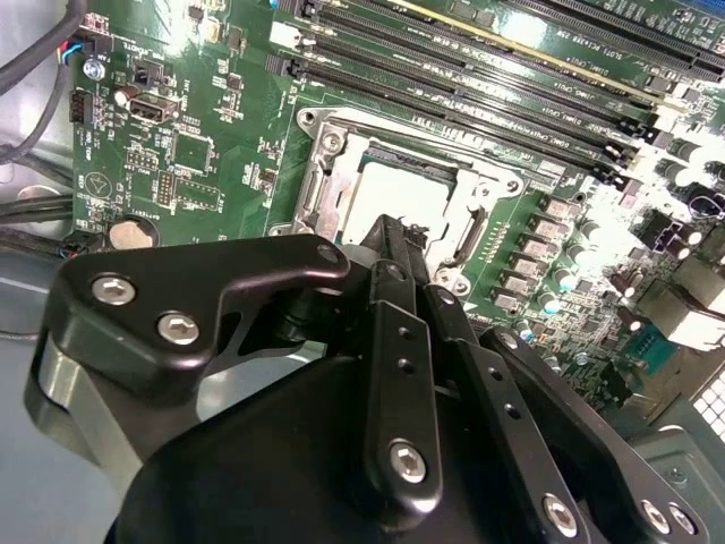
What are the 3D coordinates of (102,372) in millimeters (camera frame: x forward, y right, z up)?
(71, -41, -16)

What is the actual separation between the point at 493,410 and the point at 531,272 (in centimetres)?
14.8

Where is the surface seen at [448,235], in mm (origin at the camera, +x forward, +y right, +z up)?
(207, 40, 16)

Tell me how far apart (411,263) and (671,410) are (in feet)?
0.591

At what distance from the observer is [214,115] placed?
190 mm

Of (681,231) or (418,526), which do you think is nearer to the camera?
(418,526)

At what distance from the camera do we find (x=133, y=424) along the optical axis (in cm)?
6.7

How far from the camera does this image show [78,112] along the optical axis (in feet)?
0.610

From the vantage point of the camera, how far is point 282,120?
0.191 m

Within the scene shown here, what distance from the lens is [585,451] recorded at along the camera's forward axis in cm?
9.4

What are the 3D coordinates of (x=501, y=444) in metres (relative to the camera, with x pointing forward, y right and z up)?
(0.076, 0.024, -0.030)

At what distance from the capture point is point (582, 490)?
91 millimetres

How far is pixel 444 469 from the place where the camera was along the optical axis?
7.5 cm

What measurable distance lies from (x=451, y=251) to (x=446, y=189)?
0.031 m

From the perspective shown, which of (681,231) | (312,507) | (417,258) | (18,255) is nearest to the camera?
(312,507)

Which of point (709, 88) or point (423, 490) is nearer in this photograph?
point (423, 490)

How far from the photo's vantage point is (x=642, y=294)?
0.229 m

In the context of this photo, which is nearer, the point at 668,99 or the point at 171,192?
the point at 668,99

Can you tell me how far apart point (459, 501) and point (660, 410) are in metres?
0.215

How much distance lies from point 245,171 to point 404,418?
0.158 metres

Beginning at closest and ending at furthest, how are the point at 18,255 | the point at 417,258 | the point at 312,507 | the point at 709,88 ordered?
the point at 312,507 → the point at 417,258 → the point at 709,88 → the point at 18,255

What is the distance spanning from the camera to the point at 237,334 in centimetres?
9.7
